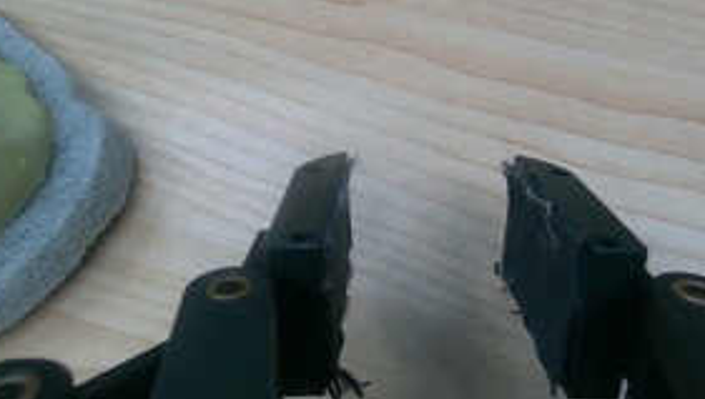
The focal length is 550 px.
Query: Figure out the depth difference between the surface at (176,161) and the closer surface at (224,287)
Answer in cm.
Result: The distance from the camera to the surface at (176,161) exceeds that to the surface at (224,287) by 7.3 cm.
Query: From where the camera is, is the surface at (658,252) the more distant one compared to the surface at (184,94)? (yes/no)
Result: No.
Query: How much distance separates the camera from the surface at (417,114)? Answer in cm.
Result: The distance between the lens and the surface at (417,114) is 14.8 cm.
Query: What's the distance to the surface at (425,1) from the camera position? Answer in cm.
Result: The surface at (425,1) lies at roughly 16.9 cm from the camera.
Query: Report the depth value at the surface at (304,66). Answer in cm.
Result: The estimated depth of the surface at (304,66) from the camera is 16.0 cm.
